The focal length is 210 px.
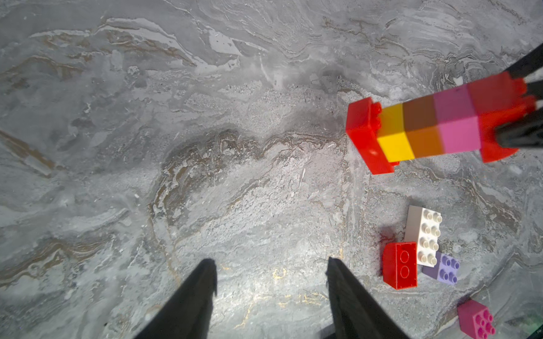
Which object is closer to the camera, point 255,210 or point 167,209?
point 167,209

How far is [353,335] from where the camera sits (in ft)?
0.256

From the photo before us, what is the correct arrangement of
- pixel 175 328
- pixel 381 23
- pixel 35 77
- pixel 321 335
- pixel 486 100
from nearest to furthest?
pixel 175 328 < pixel 486 100 < pixel 35 77 < pixel 321 335 < pixel 381 23

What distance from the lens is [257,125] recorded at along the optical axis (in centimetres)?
21.7

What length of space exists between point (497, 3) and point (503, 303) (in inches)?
18.36

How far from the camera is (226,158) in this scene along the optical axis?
20.8 centimetres

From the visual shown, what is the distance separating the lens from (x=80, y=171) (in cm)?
17.3

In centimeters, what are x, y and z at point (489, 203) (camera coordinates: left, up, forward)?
(-33.9, -4.9, 32.1)

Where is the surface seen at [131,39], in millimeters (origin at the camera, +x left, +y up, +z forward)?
(129, 113, 182)

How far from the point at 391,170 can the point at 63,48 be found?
1.012 ft

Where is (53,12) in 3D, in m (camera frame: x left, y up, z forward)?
(0.185, 0.125, 0.166)

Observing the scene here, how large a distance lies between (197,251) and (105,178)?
10.0cm

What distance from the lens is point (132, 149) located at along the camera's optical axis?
7.24 inches

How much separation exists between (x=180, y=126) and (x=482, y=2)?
51.6 cm

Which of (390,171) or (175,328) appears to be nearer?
(175,328)

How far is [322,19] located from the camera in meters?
0.239

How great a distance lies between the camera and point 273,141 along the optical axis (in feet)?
0.728

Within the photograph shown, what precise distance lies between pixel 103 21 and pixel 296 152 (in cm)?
21.4

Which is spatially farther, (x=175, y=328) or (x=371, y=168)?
(x=371, y=168)

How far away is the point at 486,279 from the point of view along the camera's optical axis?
1.042 feet

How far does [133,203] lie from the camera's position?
185mm

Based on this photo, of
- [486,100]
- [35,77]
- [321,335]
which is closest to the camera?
[486,100]

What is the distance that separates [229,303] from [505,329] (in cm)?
42.8
